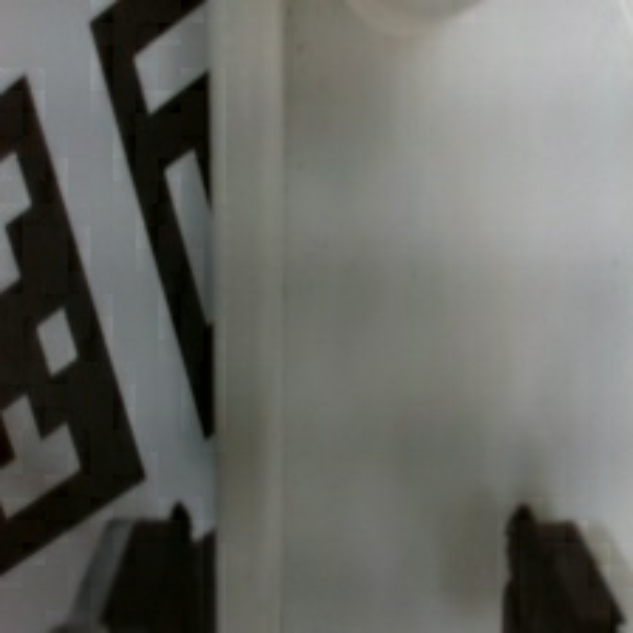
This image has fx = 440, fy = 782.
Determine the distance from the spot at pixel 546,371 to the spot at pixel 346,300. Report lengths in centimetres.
3.9 cm

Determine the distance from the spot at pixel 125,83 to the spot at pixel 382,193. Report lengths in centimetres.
4.8 cm

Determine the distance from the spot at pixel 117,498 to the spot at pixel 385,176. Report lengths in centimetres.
6.6 cm

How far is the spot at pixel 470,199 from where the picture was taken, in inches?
3.2 in

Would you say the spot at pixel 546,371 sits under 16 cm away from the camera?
yes

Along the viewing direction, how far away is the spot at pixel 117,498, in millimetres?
93 mm

